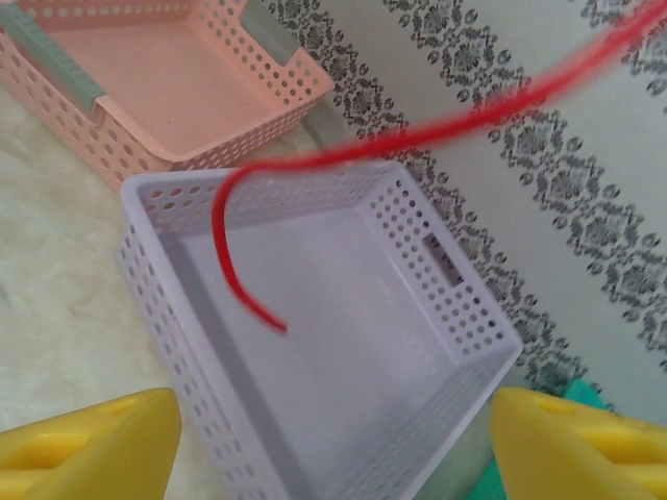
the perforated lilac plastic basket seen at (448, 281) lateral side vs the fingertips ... Right.
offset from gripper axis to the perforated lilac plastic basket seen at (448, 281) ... 0.134 m right; 0.163 m down.
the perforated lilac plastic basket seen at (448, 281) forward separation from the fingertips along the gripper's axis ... 0.345 m.
